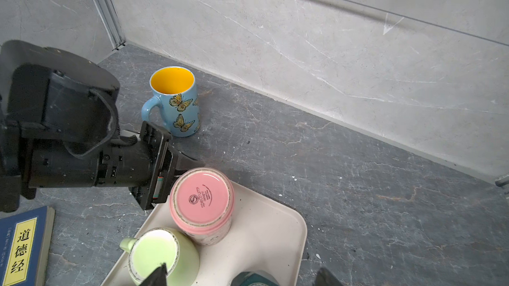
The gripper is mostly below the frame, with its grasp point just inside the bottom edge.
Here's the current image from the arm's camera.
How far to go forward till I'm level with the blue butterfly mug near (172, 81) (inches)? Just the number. 14.5
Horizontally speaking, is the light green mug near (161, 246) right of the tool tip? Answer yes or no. No.
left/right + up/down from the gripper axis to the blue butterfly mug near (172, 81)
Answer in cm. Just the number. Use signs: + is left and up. (15.4, 6.2)
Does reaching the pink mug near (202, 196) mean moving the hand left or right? left
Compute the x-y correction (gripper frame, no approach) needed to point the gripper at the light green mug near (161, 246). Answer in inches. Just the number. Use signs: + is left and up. (3.9, -3.5)
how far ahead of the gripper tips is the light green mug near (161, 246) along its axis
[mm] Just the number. 98
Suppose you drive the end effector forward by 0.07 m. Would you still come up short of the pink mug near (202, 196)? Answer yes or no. Yes.
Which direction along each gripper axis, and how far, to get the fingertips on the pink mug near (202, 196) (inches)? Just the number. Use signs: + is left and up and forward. (2.2, -2.1, 5.6)
